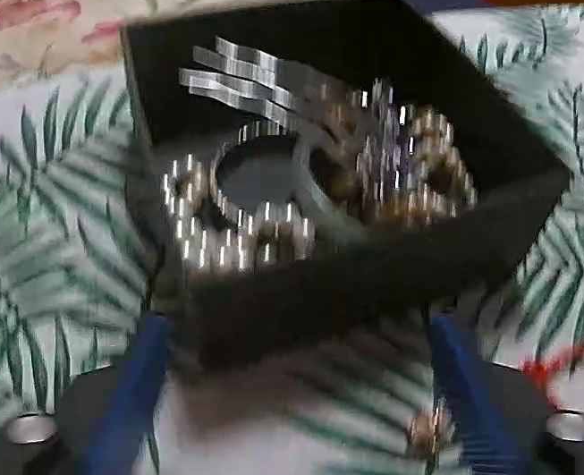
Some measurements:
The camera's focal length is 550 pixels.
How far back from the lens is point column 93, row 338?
17.7 cm.
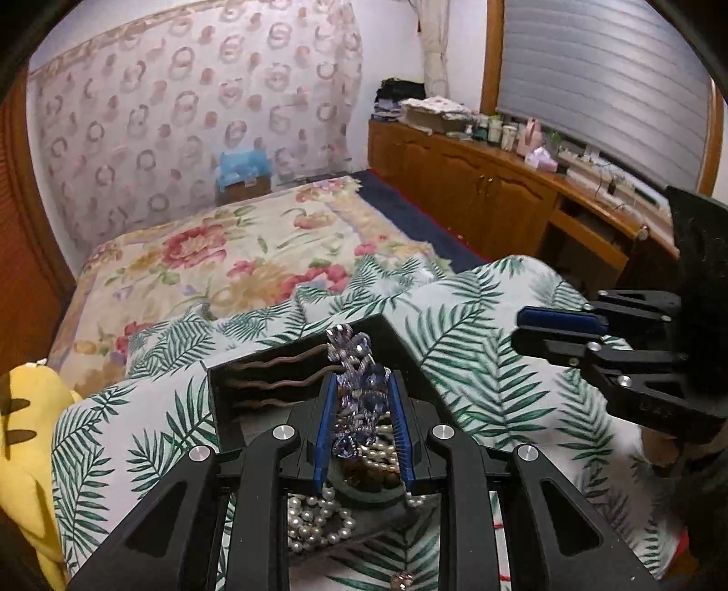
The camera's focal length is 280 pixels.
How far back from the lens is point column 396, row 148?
168.9 cm.
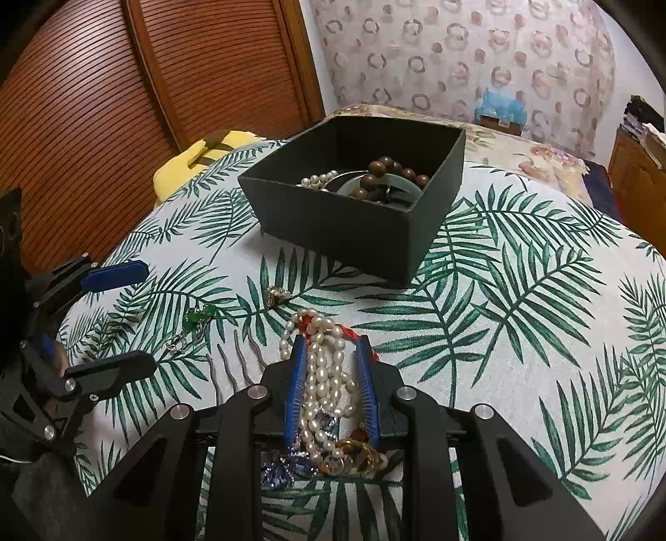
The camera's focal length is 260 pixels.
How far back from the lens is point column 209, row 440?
6.2 cm.
